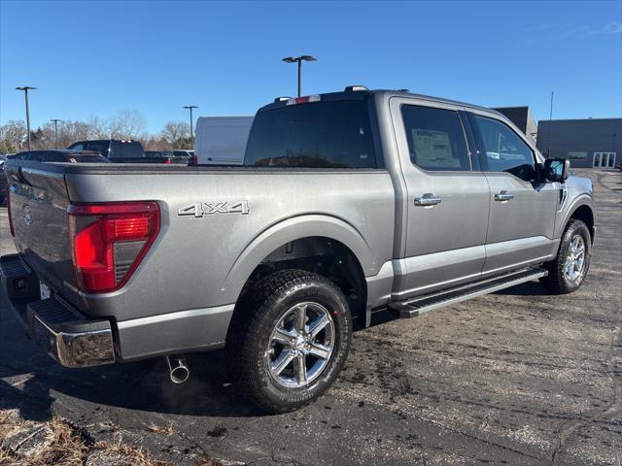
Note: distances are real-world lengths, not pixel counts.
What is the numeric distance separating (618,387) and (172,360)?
118 inches

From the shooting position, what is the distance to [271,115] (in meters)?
4.61

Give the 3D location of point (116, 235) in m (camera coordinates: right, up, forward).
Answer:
(-0.92, -0.01, 2.40)

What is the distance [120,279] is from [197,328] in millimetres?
511

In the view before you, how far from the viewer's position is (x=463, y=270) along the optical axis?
4242 mm

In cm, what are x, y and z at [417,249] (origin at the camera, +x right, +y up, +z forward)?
(80, -13, 381)

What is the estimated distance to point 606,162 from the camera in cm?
6450

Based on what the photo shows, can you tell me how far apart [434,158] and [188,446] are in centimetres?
273

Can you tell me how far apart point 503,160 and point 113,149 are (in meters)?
16.8

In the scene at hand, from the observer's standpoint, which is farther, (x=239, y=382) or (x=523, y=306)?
(x=523, y=306)

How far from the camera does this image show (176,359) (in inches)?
113

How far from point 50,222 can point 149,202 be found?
73cm

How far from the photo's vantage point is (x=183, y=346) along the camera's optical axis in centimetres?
274

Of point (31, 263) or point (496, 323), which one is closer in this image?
point (31, 263)

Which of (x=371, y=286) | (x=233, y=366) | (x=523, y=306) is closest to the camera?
(x=233, y=366)

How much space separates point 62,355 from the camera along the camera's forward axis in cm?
244

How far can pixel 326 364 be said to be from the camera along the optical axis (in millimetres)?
3291

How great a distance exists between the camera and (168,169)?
2.65 meters

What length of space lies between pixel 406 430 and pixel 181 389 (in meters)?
1.52

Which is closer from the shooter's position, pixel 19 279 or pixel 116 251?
pixel 116 251

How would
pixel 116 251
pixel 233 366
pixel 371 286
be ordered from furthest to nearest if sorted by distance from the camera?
pixel 371 286
pixel 233 366
pixel 116 251

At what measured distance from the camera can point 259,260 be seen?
2.91 meters

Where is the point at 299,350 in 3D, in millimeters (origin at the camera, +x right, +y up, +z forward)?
(-69, -733, 3158)
